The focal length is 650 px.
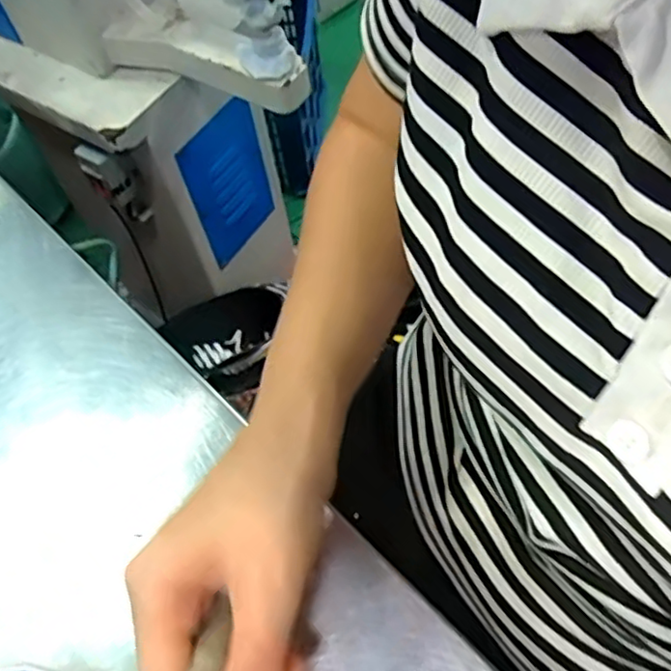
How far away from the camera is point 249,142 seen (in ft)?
2.887

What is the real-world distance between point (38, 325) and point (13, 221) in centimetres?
10.3

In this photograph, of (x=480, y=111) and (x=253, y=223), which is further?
(x=253, y=223)

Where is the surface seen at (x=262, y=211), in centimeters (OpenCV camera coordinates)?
(-11.2, -19.3, 98.2)

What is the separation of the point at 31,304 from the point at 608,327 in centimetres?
37.0

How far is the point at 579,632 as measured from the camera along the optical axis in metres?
0.352

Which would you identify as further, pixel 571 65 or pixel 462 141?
pixel 462 141

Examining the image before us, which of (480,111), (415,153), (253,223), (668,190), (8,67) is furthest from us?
(253,223)

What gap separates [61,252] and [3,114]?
105.8cm

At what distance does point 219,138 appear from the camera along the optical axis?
820mm

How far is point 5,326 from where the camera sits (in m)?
0.422

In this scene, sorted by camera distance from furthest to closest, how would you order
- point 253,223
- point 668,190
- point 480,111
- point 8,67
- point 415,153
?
point 253,223, point 8,67, point 415,153, point 480,111, point 668,190

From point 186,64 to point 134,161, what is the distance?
0.474 feet

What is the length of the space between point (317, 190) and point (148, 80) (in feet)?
1.427

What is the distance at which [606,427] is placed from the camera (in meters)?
0.195

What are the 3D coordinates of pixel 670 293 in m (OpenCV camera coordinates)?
(0.090, -0.012, 0.175)

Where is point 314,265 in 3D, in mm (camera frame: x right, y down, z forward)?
(-11, -37, 327)

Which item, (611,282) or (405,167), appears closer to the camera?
(611,282)

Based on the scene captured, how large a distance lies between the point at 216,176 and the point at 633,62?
29.28 inches

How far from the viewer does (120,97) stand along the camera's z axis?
68.4 cm

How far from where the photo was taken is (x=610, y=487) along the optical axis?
0.649ft

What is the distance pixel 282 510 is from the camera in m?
0.252

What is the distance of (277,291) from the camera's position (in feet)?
3.308
